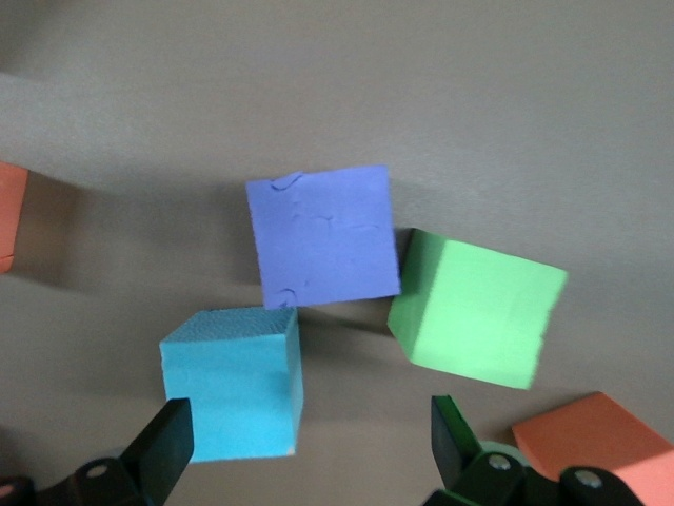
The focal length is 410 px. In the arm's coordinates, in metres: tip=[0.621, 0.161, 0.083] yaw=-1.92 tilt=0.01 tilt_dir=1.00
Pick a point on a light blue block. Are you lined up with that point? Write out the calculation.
Light blue block: at (230, 358)
Spot straight below the gripper: (321, 337)
Gap right in the picture ≈ -0.039 m
Gap up in the picture ≈ 0.009 m (as if seen from straight overhead; perspective puts the point's pixel below the landing spot)
Picture right, in the arm's axes = (cos(yaw), sin(yaw)) = (cos(-1.92), sin(-1.92)) = (-0.342, -0.940)
Picture up, in the arm's axes = (-sin(yaw), cos(yaw)) = (0.940, -0.342)
Move = gap right × picture right + gap up × picture up = -0.039 × (-0.342, -0.940) + 0.009 × (0.940, -0.342) = (0.022, 0.034) m
Target = tip + move = (0.621, 0.161) + (0.022, 0.034) = (0.643, 0.195) m
Distance to move = √(0.022² + 0.034²) = 0.040 m
Lined up (within 0.02 m)? 0.040 ≥ 0.02, so no
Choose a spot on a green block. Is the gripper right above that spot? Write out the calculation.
Green block: at (469, 315)
Spot straight below the gripper: (321, 337)
Gap right in the picture ≈ 0.070 m
Gap up in the picture ≈ 0.029 m
Picture right, in the arm's axes = (cos(yaw), sin(yaw)) = (cos(-1.92), sin(-1.92)) = (-0.342, -0.940)
Picture up, in the arm's axes = (-sin(yaw), cos(yaw)) = (0.940, -0.342)
Move = gap right × picture right + gap up × picture up = 0.070 × (-0.342, -0.940) + 0.029 × (0.940, -0.342) = (0.003, -0.076) m
Target = tip + move = (0.621, 0.161) + (0.003, -0.076) = (0.624, 0.085) m
Distance to move = √(0.003² + (-0.076)²) = 0.076 m
Lined up (within 0.02 m)? 0.076 ≥ 0.02, so no
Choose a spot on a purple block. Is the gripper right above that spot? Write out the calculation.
Purple block: at (323, 224)
Spot straight below the gripper: (321, 337)
Gap right in the picture ≈ 0.005 m
Gap up in the picture ≈ 0.071 m
Picture right, in the arm's axes = (cos(yaw), sin(yaw)) = (cos(-1.92), sin(-1.92)) = (-0.342, -0.940)
Picture up, in the arm's axes = (-sin(yaw), cos(yaw)) = (0.940, -0.342)
Move = gap right × picture right + gap up × picture up = 0.005 × (-0.342, -0.940) + 0.071 × (0.940, -0.342) = (0.065, -0.029) m
Target = tip + move = (0.621, 0.161) + (0.065, -0.029) = (0.686, 0.132) m
Distance to move = √(0.065² + (-0.029)²) = 0.071 m
Lined up (within 0.02 m)? 0.071 ≥ 0.02, so no
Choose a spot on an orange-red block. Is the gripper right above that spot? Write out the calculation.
Orange-red block: at (591, 431)
Spot straight below the gripper: (321, 337)
Gap right in the picture ≈ 0.153 m
Gap up in the picture ≈ -0.049 m
Picture right, in the arm's axes = (cos(yaw), sin(yaw)) = (cos(-1.92), sin(-1.92)) = (-0.342, -0.940)
Picture up, in the arm's axes = (-sin(yaw), cos(yaw)) = (0.940, -0.342)
Move = gap right × picture right + gap up × picture up = 0.153 × (-0.342, -0.940) + (-0.049) × (0.940, -0.342) = (-0.098, -0.127) m
Target = tip + move = (0.621, 0.161) + (-0.098, -0.127) = (0.523, 0.034) m
Distance to move = √((-0.098)² + (-0.127)²) = 0.160 m
Lined up (within 0.02 m)? 0.160 ≥ 0.02, so no
